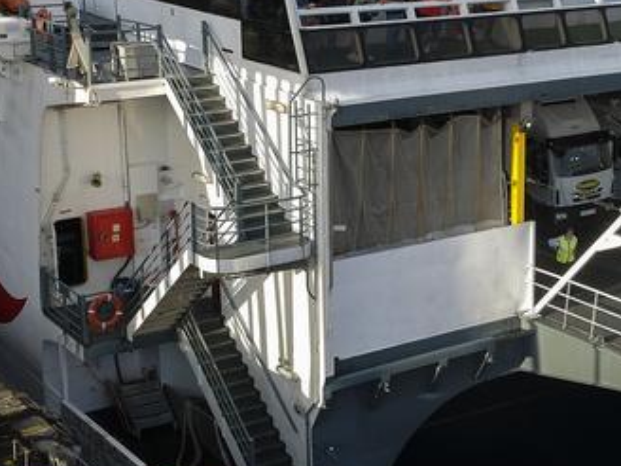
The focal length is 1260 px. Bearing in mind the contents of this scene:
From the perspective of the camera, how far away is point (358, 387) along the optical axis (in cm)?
1793

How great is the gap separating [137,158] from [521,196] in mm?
5983

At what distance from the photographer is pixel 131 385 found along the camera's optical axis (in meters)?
20.3

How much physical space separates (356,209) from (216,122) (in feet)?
8.15

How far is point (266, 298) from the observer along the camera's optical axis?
18102 mm

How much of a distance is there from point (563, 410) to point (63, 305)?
32.8ft

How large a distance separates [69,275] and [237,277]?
3991 millimetres

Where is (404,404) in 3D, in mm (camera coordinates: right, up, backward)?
(1374, -2483, -18482)

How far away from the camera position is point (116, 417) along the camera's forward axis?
20.5 m

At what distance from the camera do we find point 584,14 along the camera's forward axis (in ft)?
60.0

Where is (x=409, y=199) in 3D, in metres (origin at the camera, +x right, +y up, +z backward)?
(1.41, 0.47, -17.82)

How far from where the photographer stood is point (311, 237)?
16.7 meters

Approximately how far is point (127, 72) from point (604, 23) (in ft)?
23.3

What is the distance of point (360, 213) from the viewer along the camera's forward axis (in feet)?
57.5

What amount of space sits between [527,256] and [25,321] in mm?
8322

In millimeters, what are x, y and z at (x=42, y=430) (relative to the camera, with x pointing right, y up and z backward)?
(-3490, -2573, -17036)

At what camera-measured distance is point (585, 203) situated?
22.8 meters

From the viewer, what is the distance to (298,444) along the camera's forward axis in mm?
17889
